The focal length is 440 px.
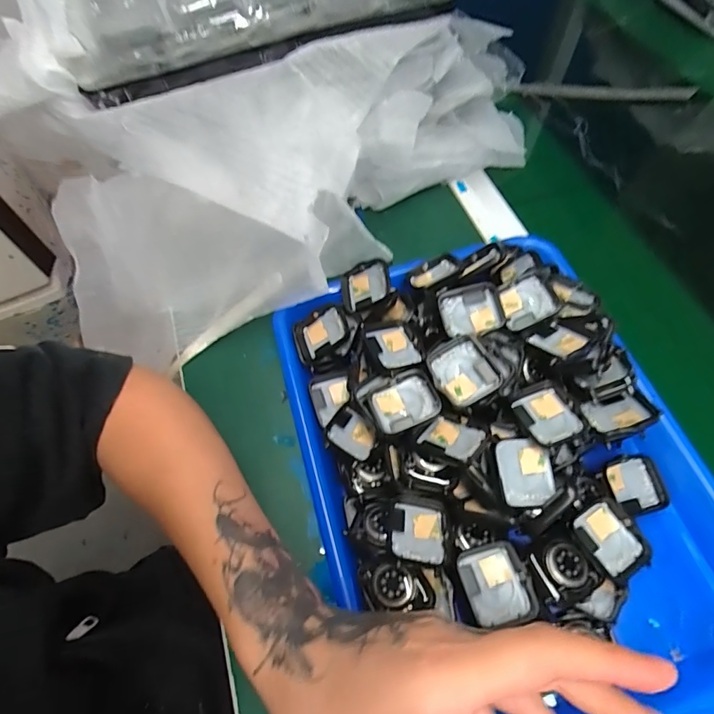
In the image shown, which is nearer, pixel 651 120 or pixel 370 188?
pixel 370 188

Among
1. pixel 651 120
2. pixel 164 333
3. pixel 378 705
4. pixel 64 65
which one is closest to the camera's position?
pixel 378 705

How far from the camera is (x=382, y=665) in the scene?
6.76 inches

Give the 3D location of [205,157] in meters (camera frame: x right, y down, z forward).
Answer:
(-0.103, -0.135, 0.298)

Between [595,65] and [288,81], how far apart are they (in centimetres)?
69.2

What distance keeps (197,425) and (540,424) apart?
22.8cm

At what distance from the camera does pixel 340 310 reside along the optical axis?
1.118ft

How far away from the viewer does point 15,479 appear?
24.5cm

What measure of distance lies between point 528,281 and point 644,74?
21.29 inches

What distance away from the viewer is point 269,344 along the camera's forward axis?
14.19 inches

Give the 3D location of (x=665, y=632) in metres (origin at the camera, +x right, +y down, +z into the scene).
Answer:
(0.188, 0.167, 0.270)

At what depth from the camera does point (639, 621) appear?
0.27 meters

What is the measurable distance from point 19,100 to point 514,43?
2.838ft

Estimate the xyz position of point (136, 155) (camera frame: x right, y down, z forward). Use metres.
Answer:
(-0.151, -0.138, 0.300)

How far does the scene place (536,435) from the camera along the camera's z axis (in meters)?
0.28

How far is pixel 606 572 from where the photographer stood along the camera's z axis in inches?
10.54

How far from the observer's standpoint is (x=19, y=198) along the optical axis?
1283mm

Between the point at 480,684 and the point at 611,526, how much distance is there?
17.1 centimetres

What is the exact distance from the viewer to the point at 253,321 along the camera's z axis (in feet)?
1.18

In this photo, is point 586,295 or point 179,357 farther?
point 179,357

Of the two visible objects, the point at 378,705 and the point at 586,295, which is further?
the point at 586,295

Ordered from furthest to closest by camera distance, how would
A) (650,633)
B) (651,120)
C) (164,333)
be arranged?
(651,120) > (164,333) > (650,633)

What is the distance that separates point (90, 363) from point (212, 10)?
25.9 centimetres
